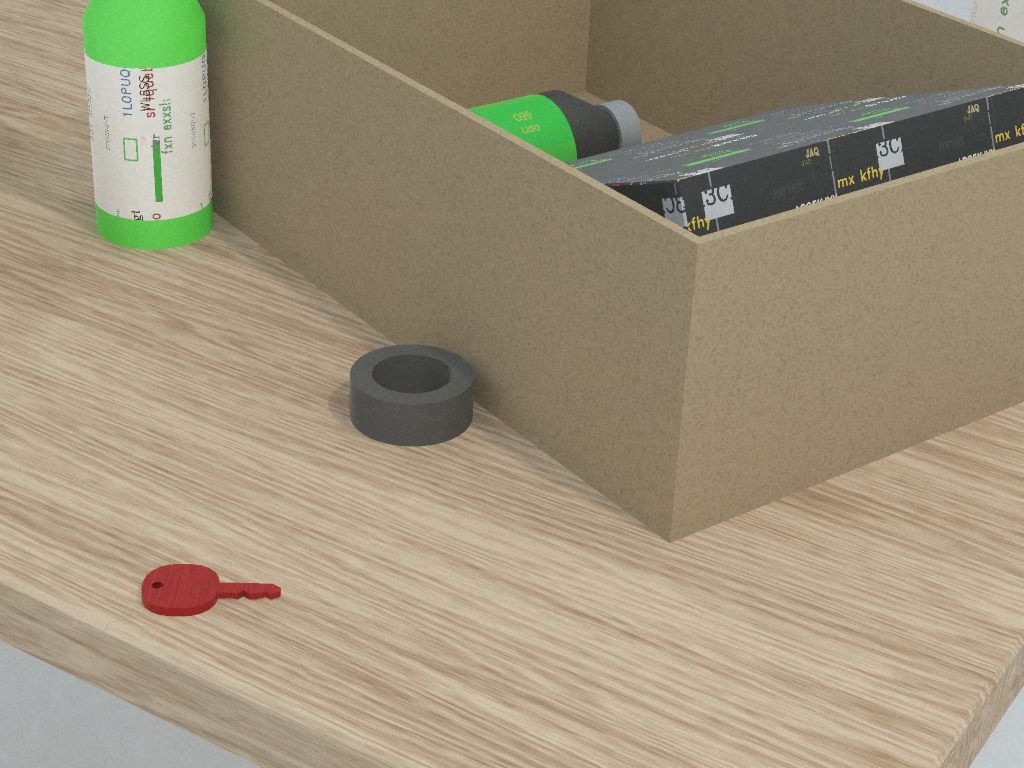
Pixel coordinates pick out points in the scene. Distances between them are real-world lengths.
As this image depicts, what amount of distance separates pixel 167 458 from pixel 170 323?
112 mm

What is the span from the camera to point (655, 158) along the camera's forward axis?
2.614 feet

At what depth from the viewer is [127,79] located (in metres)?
0.859

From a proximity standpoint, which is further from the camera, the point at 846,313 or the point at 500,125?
the point at 500,125

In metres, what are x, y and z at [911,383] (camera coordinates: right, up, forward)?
(0.156, 0.000, 0.751)

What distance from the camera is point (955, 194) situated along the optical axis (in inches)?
28.23

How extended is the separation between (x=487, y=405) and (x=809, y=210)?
17.1cm

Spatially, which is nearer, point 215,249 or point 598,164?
point 598,164

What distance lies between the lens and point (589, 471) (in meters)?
0.732

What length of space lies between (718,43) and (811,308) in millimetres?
335

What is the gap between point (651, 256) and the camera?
26.22 inches

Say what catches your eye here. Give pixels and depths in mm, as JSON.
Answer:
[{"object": "key", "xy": [194, 590], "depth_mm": 659}]

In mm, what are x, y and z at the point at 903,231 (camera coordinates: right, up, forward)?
(144, 56, 708)

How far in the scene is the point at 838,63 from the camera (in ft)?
3.044

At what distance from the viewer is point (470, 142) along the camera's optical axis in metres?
0.739

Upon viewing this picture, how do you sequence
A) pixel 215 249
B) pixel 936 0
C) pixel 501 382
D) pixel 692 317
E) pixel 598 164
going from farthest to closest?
pixel 936 0
pixel 215 249
pixel 598 164
pixel 501 382
pixel 692 317

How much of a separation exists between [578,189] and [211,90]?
0.923 feet

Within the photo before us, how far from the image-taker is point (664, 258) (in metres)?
0.660
